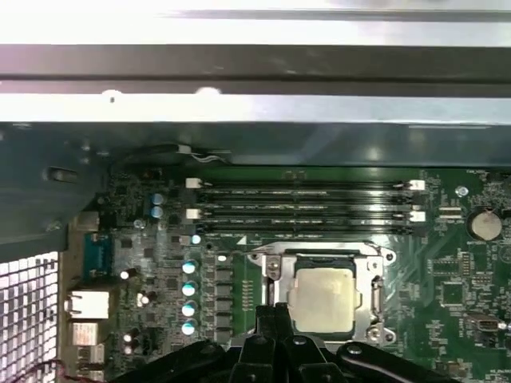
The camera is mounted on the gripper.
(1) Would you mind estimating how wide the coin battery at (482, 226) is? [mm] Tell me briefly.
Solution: The width across the coin battery at (482, 226) works out to 23mm.
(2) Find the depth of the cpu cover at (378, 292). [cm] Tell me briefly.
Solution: The estimated depth of the cpu cover at (378, 292) from the camera is 21.4cm.
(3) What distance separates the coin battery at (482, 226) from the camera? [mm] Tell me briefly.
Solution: From the viewpoint of this photo, the coin battery at (482, 226) is 216mm away.
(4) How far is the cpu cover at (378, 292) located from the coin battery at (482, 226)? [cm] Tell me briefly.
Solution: As the crow flies, the cpu cover at (378, 292) to the coin battery at (482, 226) is 8.6cm.
